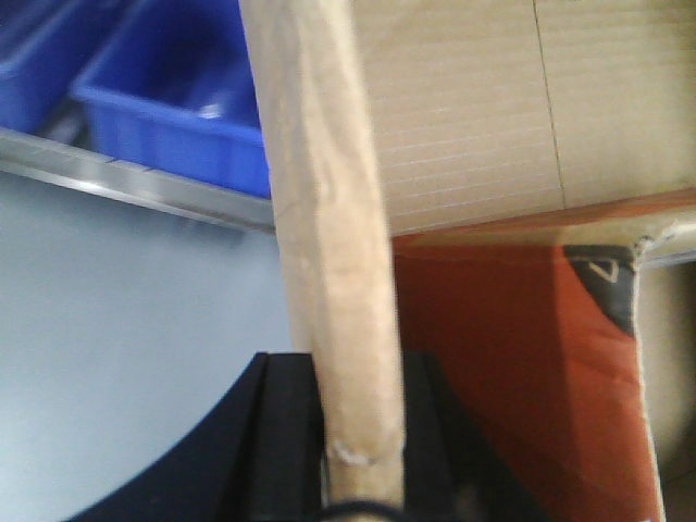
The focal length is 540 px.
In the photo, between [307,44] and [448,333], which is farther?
[448,333]

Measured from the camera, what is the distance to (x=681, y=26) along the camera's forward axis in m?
0.310

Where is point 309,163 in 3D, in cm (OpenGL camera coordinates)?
(-0.4, 1.3, -9.1)

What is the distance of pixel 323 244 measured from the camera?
0.286 ft

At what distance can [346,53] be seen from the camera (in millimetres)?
88

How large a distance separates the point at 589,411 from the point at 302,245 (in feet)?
0.281

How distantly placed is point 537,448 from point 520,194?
5.87 inches

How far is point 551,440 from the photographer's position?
14.8cm

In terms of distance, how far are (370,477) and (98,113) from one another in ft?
2.849

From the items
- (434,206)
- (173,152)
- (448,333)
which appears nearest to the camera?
(448,333)

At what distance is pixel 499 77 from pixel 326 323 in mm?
235

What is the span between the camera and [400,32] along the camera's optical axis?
274mm

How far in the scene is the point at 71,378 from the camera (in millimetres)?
1055

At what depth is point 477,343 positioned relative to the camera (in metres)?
0.179

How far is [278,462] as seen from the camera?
0.262 ft

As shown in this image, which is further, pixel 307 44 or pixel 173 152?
pixel 173 152

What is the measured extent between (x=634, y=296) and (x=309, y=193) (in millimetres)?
75

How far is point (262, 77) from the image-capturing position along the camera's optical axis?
136 mm

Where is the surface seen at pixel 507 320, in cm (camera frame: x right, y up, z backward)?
(5.0, -2.4, -15.9)

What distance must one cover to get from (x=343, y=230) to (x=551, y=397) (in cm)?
9.2

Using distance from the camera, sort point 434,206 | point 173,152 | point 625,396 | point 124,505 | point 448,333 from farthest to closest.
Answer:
point 173,152
point 434,206
point 448,333
point 625,396
point 124,505

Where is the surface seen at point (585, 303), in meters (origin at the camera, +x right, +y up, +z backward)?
(0.059, -0.015, -0.127)
